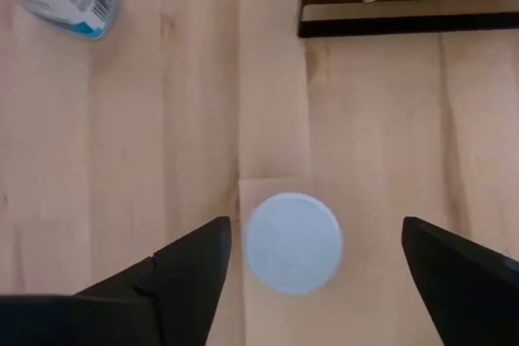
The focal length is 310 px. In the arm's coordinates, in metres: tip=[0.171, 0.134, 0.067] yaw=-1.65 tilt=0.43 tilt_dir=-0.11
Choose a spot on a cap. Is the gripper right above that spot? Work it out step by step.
Cap: pixel (293, 243)
Where the gripper would land: (319, 227)
Offset right in the picture ≈ -0.010 m
Offset up in the picture ≈ -0.006 m
Picture right, in the arm's axes = (cos(yaw), sin(yaw)) = (cos(-1.65), sin(-1.65)) = (-0.079, -0.997)
Picture up, in the arm's axes = (-sin(yaw), cos(yaw)) = (0.997, -0.079)
Move = offset right * picture right + offset up * picture up = -0.010 * (-0.079, -0.997) + (-0.006) * (0.997, -0.079) = (-0.005, 0.010) m
New position = tip + move = (0.171, 0.134) + (-0.005, 0.010) = (0.166, 0.144) m
Distance to move = sqrt((-0.005)^2 + 0.010^2) = 0.011 m
Lined up (within 0.02 m)? 0.011 < 0.02, so yes
